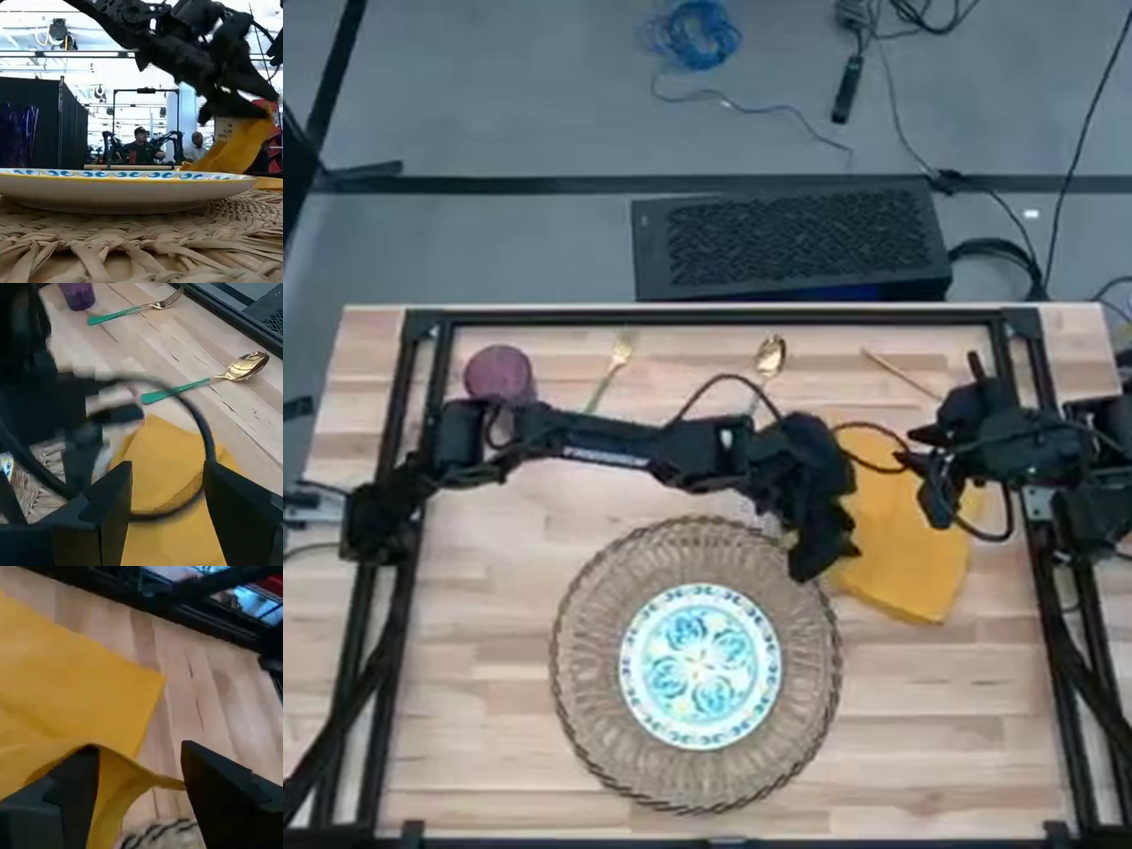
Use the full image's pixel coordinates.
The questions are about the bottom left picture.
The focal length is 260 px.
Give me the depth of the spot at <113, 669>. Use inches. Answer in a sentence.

The camera sees the spot at <113, 669> at a depth of 10.8 inches.

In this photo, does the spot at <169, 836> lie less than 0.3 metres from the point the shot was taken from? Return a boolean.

True

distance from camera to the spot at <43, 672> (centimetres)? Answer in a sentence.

From the viewpoint of this photo, the spot at <43, 672> is 23.0 centimetres away.

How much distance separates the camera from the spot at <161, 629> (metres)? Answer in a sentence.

From the viewpoint of this photo, the spot at <161, 629> is 0.362 metres away.

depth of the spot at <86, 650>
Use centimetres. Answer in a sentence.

Along the camera's viewing axis, the spot at <86, 650> is 27.1 centimetres out.

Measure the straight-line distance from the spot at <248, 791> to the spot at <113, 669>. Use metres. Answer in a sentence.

Between the spot at <248, 791> and the spot at <113, 669>, the distance is 0.226 metres.

